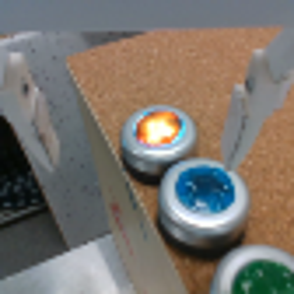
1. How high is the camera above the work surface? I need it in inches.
10.4 in
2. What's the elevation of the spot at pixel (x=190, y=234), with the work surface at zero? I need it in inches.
1.2 in
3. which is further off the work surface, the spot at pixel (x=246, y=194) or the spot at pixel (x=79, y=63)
The spot at pixel (x=246, y=194)
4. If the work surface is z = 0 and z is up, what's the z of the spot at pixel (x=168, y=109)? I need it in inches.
1.6 in
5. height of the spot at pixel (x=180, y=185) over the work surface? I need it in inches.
1.7 in
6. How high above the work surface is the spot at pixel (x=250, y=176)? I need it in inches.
0.0 in
